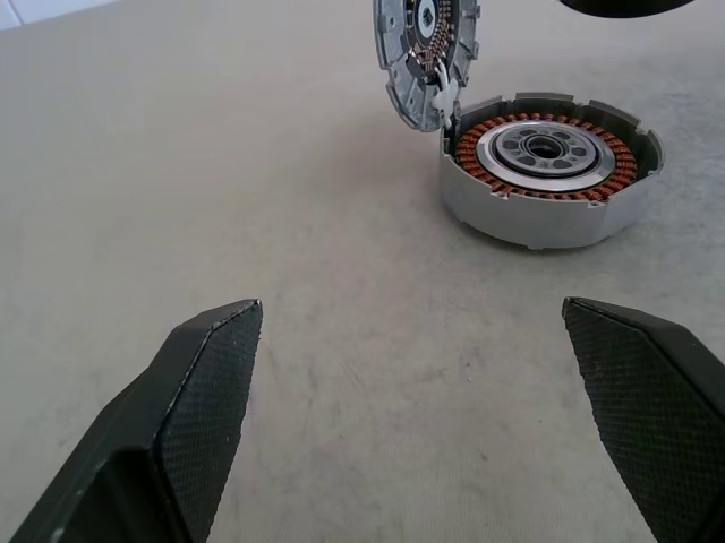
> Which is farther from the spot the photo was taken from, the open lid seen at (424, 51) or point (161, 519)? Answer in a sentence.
I'd go with the open lid seen at (424, 51).
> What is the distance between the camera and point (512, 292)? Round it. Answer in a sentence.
The camera is 15 cm from point (512, 292).
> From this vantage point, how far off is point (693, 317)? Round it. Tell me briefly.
Approximately 14 cm.
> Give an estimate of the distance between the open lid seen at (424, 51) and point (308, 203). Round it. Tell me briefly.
Somewhere around 7 cm.
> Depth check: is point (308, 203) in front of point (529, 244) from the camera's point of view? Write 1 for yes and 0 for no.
0
